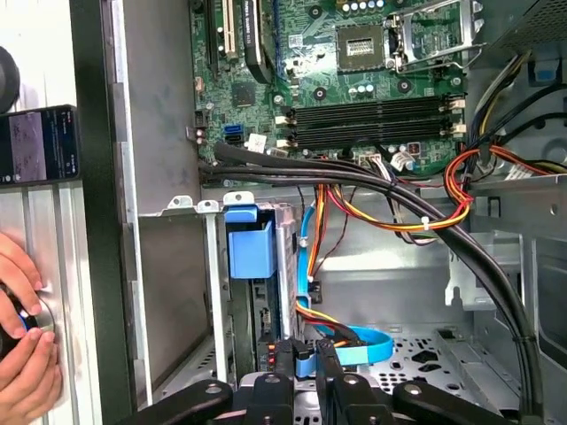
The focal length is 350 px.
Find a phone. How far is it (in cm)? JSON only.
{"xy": [38, 137], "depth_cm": 37.1}
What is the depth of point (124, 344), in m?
0.188
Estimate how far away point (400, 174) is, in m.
0.314
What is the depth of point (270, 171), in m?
0.258
